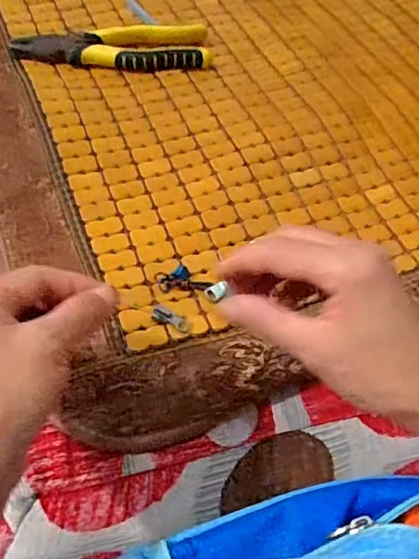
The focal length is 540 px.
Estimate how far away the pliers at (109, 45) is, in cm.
52.7
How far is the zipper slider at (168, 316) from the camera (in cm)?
36.5
